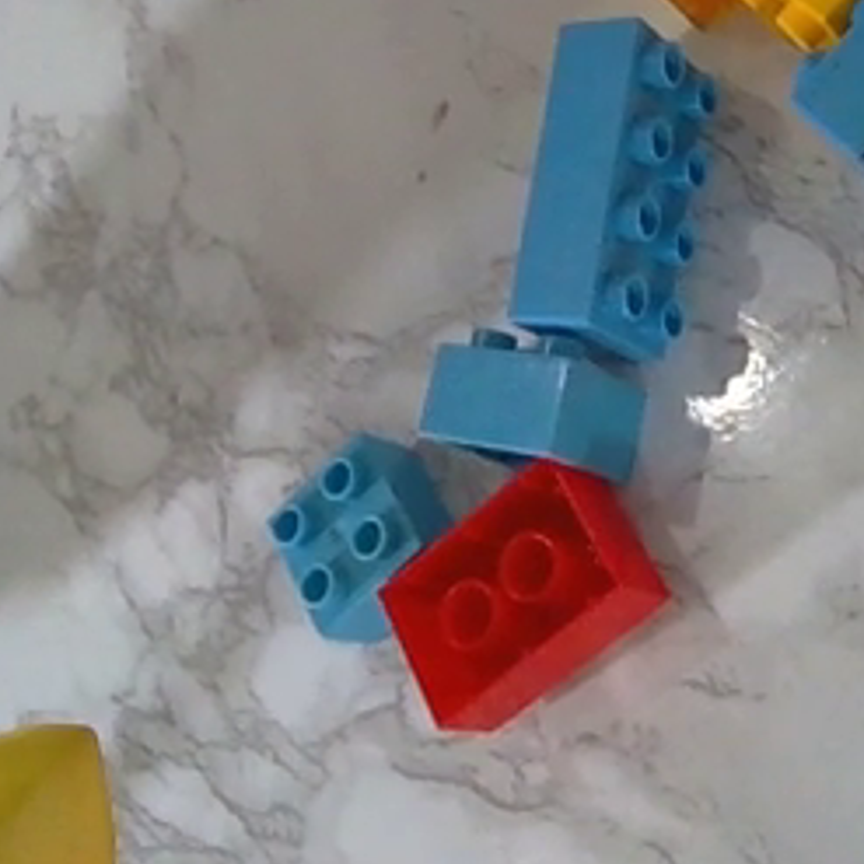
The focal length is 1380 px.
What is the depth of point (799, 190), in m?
0.277
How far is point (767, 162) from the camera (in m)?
0.283
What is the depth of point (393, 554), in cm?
28.3
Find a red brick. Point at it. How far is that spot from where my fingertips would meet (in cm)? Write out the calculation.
Where the fingertips would meet: pixel (497, 805), depth ≈ 9.3 cm
Red brick: pixel (526, 596), depth ≈ 26.1 cm
Forward = object depth - fingertip depth = 26.1 - 9.3 = 16.8 cm
Right of the fingertips ≈ 0.6 cm
Down from the fingertips ≈ 2.5 cm
Straight-line distance = √(forward² + right² + down²) = √(16.8² + 0.6² + 2.5²) = 17.0 cm
